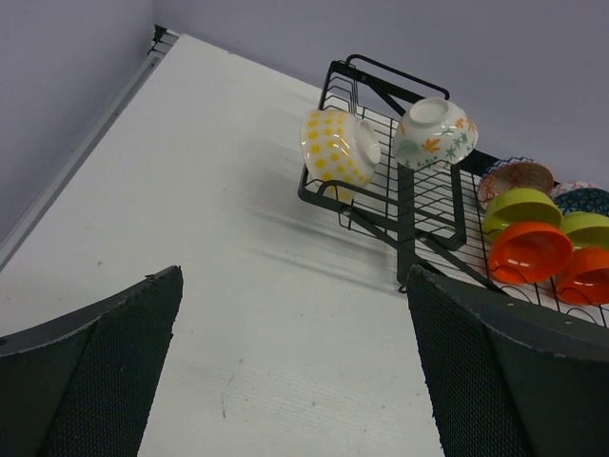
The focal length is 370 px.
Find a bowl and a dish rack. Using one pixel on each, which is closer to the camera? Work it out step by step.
Bowl: pixel (436, 132), depth: about 48.4 cm
Dish rack: pixel (422, 233), depth: about 41.9 cm
Compare the depths: 41.9 < 48.4
Closer: dish rack
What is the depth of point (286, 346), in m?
0.429
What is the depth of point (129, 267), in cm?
42.1
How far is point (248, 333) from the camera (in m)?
0.423
